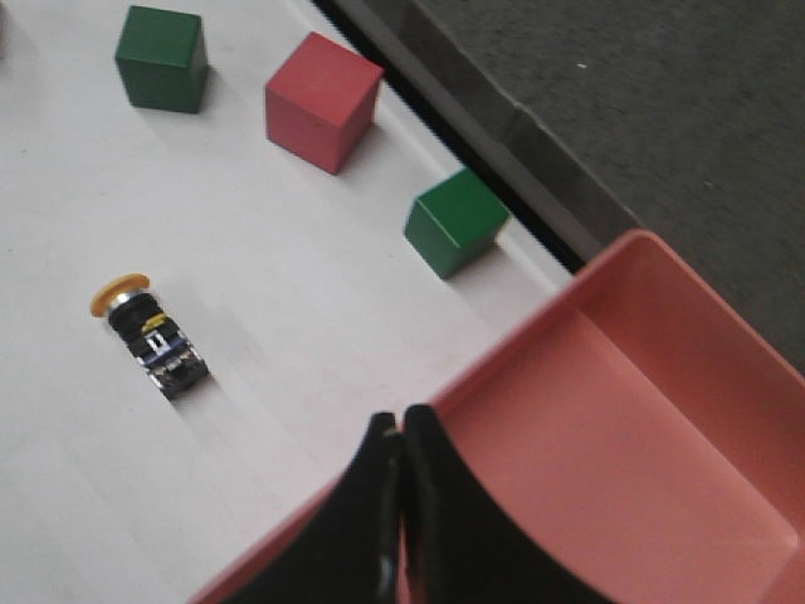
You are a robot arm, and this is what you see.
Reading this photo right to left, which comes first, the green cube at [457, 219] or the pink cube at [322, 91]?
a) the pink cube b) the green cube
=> b
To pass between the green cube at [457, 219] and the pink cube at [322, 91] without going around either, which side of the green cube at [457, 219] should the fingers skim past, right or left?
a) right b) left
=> b
